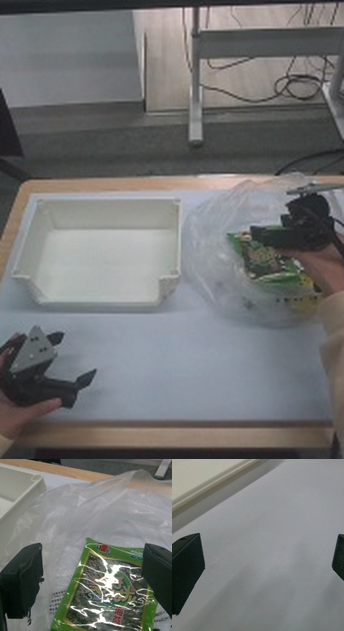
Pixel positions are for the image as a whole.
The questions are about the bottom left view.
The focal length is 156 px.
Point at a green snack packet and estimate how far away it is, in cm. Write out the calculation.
Pixel: (107, 591)
Edge pixels: (69, 584), (156, 605)
Apparent size = √((156 - 69)² + (605 - 584)²) = 89 px
Physical size ≈ 10.2 cm
Distance = focal length · physical size / apparent size = 156 · 10.2 / 89 = 17.9 cm
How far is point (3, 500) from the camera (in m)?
0.353
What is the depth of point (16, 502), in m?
0.217
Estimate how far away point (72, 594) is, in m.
0.192
